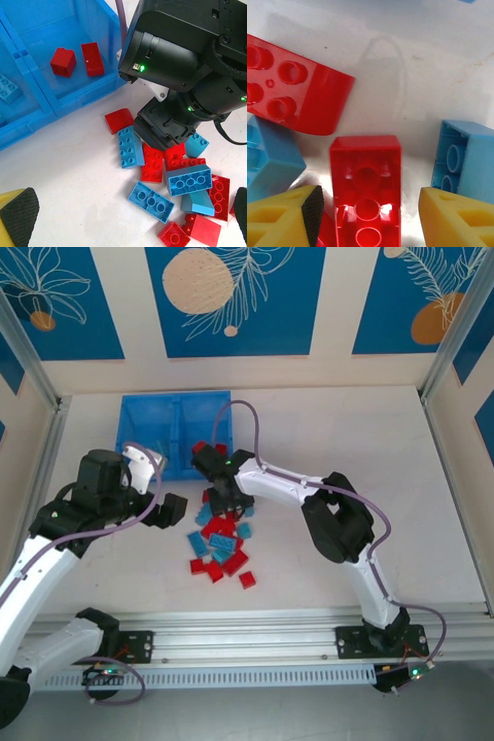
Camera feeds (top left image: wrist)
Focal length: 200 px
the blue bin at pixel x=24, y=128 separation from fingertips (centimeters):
25.4
